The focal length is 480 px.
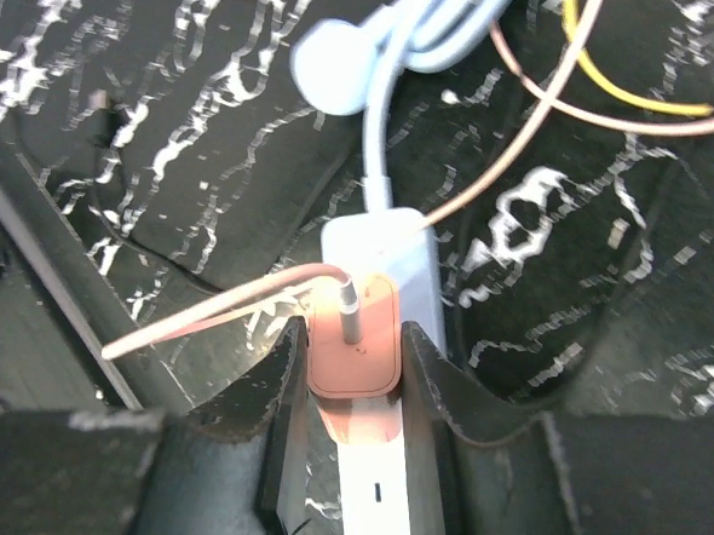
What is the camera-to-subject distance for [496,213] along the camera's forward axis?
20.0 cm

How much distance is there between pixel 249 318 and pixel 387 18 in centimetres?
14.9

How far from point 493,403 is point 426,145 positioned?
0.152 meters

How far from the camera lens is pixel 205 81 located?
0.256 meters

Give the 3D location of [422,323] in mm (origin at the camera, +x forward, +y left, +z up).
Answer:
(179, -25, -21)

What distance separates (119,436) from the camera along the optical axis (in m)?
0.036

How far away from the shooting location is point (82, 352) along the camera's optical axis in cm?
27.4

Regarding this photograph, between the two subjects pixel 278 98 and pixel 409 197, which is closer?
pixel 409 197

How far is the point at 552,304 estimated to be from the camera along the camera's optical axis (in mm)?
190

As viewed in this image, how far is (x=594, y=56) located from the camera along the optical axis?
0.191m

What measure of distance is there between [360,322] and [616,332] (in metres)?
0.111

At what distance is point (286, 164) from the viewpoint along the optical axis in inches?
9.27

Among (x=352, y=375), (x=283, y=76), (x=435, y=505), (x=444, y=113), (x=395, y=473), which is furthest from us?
(x=283, y=76)

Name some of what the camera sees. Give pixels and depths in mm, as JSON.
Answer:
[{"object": "pink plug", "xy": [355, 339], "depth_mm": 133}, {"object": "white power strip", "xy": [397, 496], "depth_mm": 179}]

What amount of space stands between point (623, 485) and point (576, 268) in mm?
173

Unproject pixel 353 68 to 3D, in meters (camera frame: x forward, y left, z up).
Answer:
(0.194, 0.001, 0.082)

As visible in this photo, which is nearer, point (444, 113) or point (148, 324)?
point (444, 113)

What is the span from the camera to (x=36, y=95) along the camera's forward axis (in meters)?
0.299
